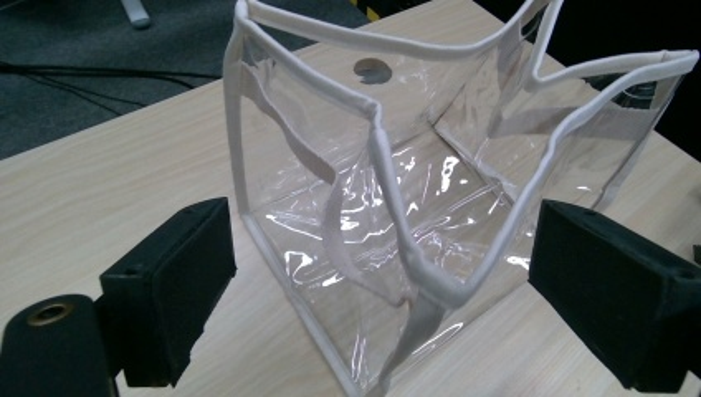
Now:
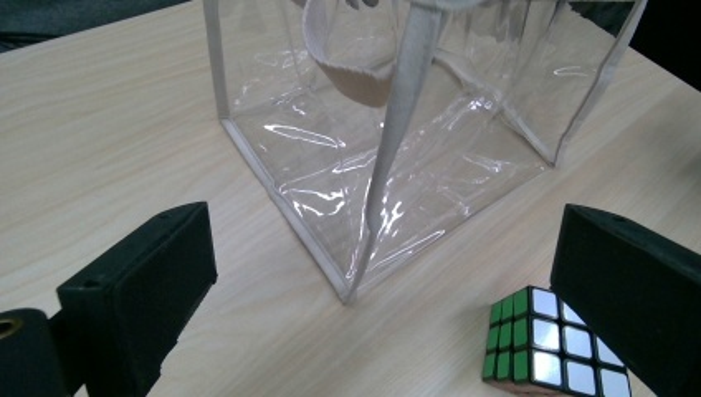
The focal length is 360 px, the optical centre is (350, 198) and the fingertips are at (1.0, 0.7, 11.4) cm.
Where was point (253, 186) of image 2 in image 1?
[272, 286]
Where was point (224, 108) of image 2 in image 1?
[243, 206]
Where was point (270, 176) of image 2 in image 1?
[287, 276]
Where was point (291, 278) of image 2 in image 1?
[307, 384]
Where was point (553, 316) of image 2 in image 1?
out of view
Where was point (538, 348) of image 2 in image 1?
out of view
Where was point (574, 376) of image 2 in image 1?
out of view
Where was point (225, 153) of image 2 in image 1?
[246, 249]
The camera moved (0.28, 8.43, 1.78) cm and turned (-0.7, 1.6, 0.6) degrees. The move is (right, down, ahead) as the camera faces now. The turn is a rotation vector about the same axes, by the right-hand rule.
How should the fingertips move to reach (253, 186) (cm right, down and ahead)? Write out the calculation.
Match in image 1: (272, 286)
Lens distortion: small
With the camera's turn undone = (272, 286) rotated by (0.7, -1.6, -0.6) degrees = (263, 283)
Shift in y = 283 − 186 = 97 px
Pixels from centre = 283 − 198 = 85 px
Depth = (focal length × move down − pixels from centre × move ahead) / shift = (360 × 8.43 − 85 × 1.78) / 97 = (3034.8 − 151.3) / 97 = 2883.5 / 97 = 29.7 cm
Right of the camera = (x − centre x) × depth / focal length = (253 − 350) × 29.7 / 360 = -8.0 cm
Down from the camera = (y − centre y) × depth / focal length = (186 − 198) × 29.7 / 360 = -1.0 cm
From the fingertips = (right, down, depth) − fingertips = (-8.0, -1.0, 29.7) − (1.0, 0.7, 11.4) = (-9.0, -1.7, 18.3) cm
Between the fingers? no
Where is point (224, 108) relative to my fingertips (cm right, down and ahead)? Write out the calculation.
Match in image 1: (243, 206)
Lens distortion: small
With the camera's turn undone = (243, 206) rotated by (0.7, -1.6, -0.6) degrees = (232, 203)
Shift in y = 203 − 108 = 95 px
Pixels from centre = 203 − 198 = 5 px
Depth = (focal length × move down − pixels from centre × move ahead) / shift = (360 × 8.43 − 5 × 1.78) / 95 = (3034.8 − 8.9) / 95 = 3025.9 / 95 = 31.9 cm
Right of the camera = (x − centre x) × depth / focal length = (224 − 350) × 31.9 / 360 = -11.2 cm
Down from the camera = (y − centre y) × depth / focal length = (108 − 198) × 31.9 / 360 = -8.0 cm
From the fingertips = (right, down, depth) − fingertips = (-11.2, -8.0, 31.9) − (1.0, 0.7, 11.4) = (-12.2, -8.7, 20.5) cm
Between the fingers? no
